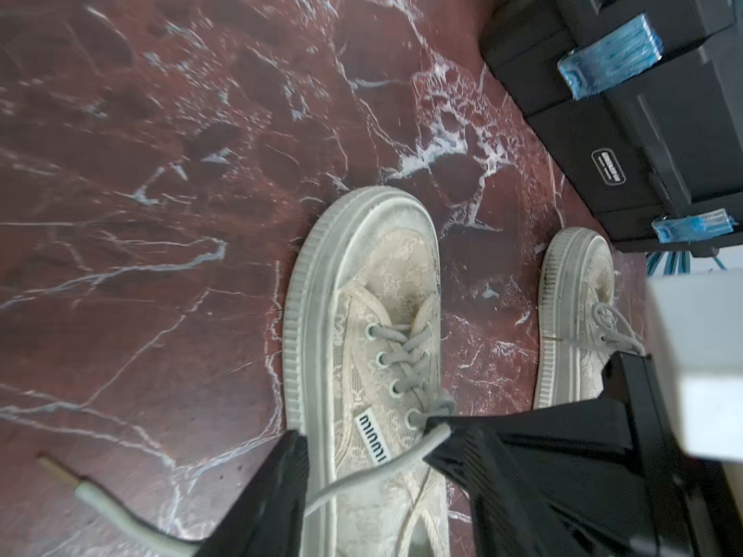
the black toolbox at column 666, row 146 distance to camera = 370 millimeters.
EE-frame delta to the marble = 125 millimeters to the left, then 71 millimeters up, then 134 millimeters forward.
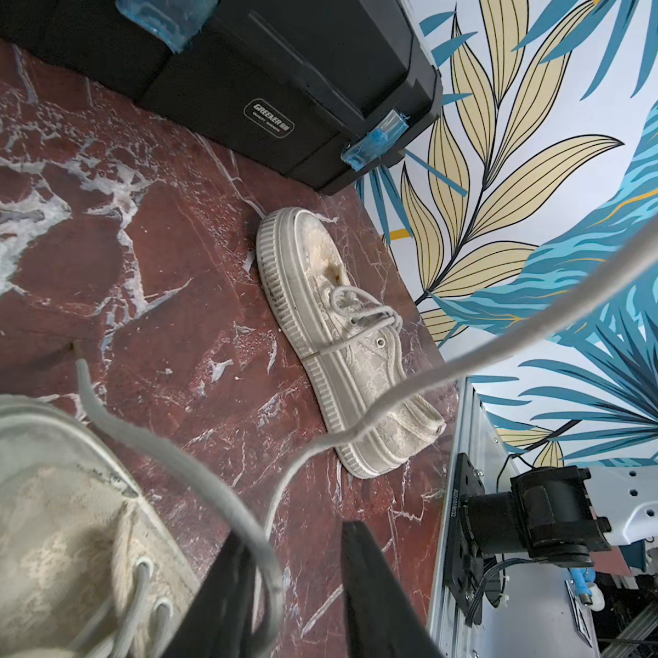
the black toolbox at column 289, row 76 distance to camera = 296 millimeters.
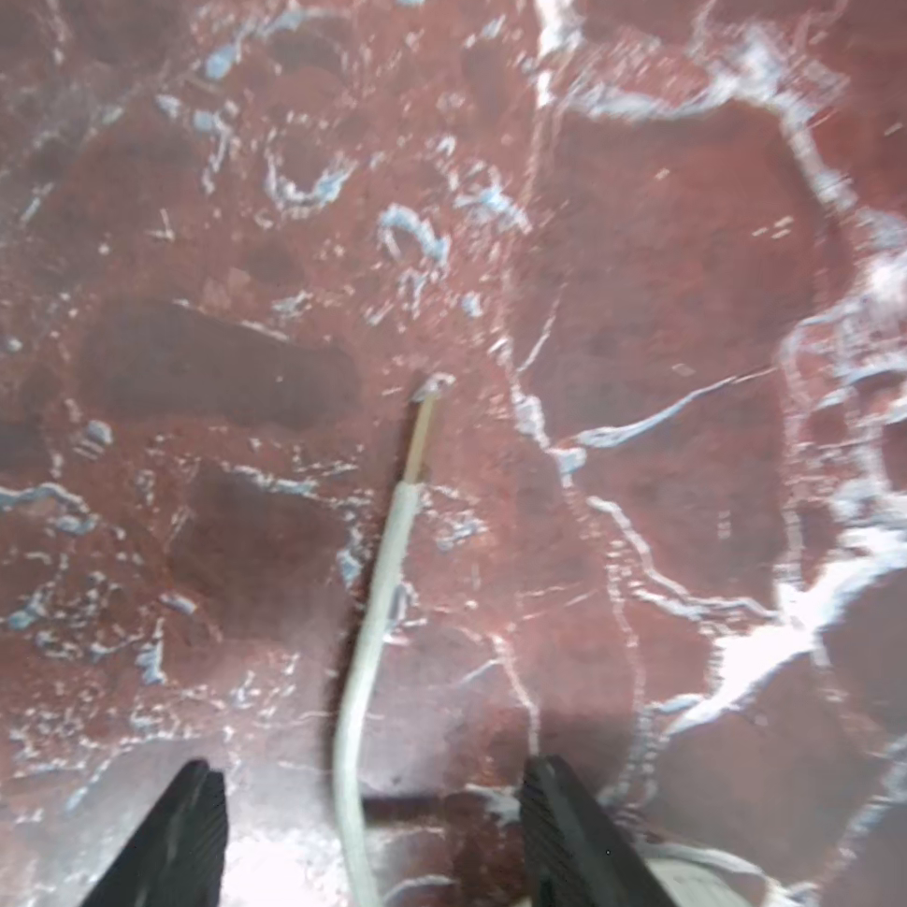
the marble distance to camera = 113 millimeters.
